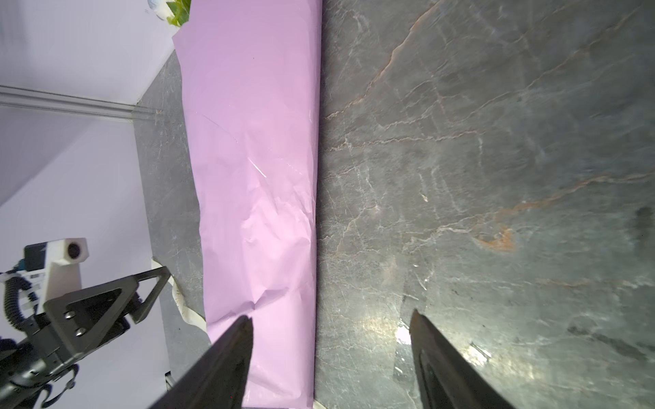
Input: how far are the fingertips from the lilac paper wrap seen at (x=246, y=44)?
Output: 8.1 inches.
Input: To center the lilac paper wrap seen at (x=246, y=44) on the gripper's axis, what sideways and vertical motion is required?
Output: Left 2.6 inches, up 4.2 inches.
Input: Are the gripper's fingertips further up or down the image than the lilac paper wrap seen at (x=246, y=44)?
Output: Down.
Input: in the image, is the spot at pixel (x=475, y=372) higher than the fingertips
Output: No.
